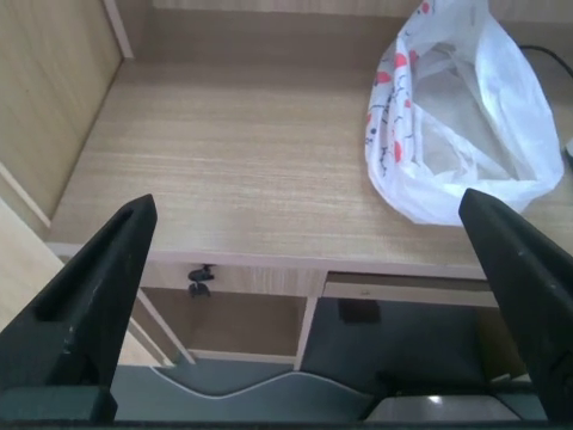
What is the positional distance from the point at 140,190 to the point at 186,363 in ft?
2.373

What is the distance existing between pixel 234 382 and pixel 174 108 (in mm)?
754

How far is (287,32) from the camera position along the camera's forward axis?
64.6cm

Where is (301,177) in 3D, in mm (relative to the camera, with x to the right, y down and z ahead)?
(17, -45, 478)

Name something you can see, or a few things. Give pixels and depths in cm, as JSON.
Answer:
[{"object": "bag", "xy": [461, 114], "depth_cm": 53.6}]

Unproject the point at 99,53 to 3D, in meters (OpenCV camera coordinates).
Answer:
(-0.255, -0.220, 0.521)

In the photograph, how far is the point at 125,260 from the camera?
105 mm

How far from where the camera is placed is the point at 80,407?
0.062 metres

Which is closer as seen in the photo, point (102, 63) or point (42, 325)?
point (42, 325)

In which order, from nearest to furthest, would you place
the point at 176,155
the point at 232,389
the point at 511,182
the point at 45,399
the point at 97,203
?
1. the point at 45,399
2. the point at 511,182
3. the point at 97,203
4. the point at 176,155
5. the point at 232,389

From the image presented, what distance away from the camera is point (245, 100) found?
54.8 cm

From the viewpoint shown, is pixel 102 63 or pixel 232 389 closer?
pixel 102 63

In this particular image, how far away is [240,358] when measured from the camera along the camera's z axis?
0.993m

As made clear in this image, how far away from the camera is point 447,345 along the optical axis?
1089mm

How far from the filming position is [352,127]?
0.530 meters

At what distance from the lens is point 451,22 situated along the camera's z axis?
1.813 ft

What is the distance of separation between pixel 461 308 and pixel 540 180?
84.9cm

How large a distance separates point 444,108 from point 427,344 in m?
0.761
